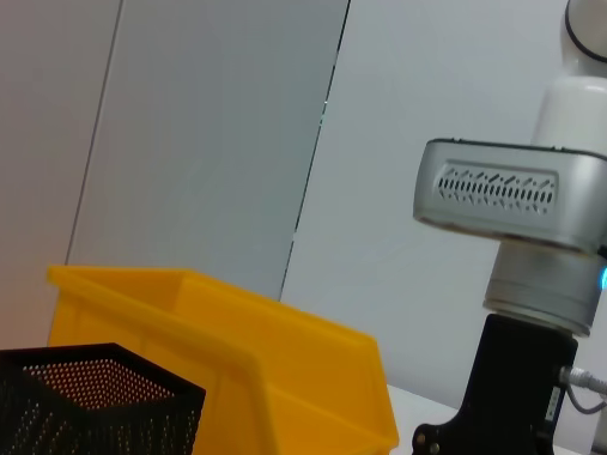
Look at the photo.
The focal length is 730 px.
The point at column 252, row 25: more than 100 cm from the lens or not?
No
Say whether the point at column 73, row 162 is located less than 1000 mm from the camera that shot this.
Yes
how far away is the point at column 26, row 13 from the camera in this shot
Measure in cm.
49.9 cm
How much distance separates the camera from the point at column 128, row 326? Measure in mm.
455 mm
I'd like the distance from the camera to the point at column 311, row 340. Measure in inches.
20.9 in
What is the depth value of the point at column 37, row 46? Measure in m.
0.513 m
